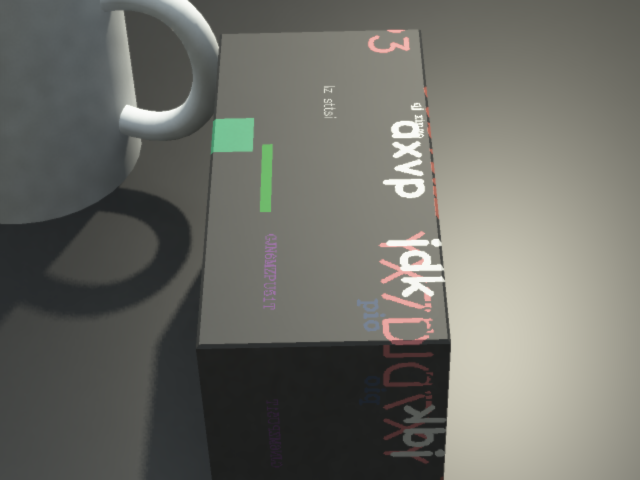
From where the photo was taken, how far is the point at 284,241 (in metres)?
0.374

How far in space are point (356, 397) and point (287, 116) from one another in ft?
0.299

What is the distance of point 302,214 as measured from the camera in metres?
0.382

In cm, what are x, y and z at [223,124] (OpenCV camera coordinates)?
(-2.7, -3.2, 41.0)

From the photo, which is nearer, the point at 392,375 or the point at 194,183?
the point at 392,375

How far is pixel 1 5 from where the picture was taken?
0.432m

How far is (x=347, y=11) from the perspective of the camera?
57.6 centimetres

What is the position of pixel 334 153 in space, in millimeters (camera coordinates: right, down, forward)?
(4, -24, 400)

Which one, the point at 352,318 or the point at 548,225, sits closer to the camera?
the point at 352,318

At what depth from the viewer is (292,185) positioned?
0.390 m

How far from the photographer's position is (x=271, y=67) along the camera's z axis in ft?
1.407

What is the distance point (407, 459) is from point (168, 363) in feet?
0.314

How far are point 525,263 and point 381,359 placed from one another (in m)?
0.130

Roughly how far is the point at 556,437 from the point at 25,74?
19.4cm

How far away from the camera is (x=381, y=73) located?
426 millimetres

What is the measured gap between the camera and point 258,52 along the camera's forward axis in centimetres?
43.5

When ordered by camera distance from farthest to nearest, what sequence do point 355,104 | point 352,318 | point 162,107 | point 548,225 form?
point 162,107 > point 548,225 > point 355,104 > point 352,318

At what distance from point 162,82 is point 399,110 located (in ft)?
0.515

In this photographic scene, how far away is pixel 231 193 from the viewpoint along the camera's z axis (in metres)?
0.389

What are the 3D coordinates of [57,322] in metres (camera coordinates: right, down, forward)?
(-0.082, 0.026, 0.456)

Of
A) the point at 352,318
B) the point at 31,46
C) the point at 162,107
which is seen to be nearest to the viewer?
the point at 352,318

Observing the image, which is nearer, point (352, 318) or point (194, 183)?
point (352, 318)
